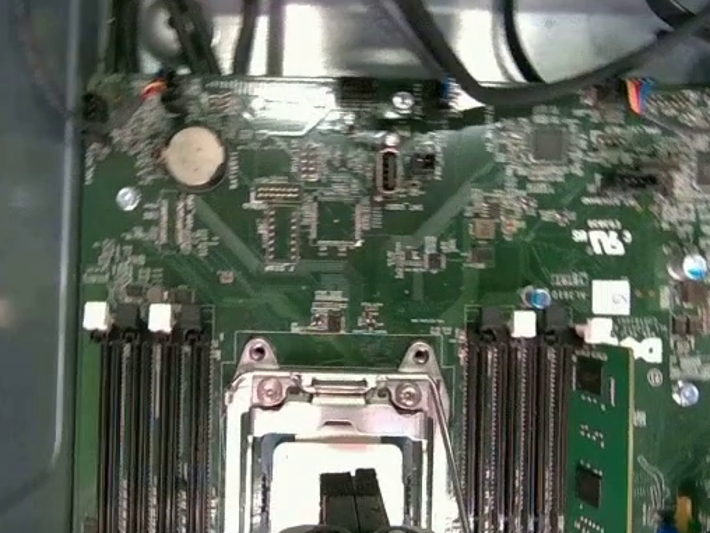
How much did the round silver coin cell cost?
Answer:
The photo can't tell.
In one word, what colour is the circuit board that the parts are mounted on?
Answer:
Green
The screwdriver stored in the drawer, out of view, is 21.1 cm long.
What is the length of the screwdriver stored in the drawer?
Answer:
The screwdriver in the drawer is 21.1 cm long.
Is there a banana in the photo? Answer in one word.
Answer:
No
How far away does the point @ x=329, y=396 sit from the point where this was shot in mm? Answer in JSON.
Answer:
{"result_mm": 184}
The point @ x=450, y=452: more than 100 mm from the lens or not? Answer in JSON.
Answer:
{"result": true}
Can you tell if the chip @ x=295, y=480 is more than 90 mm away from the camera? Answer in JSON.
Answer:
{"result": true}
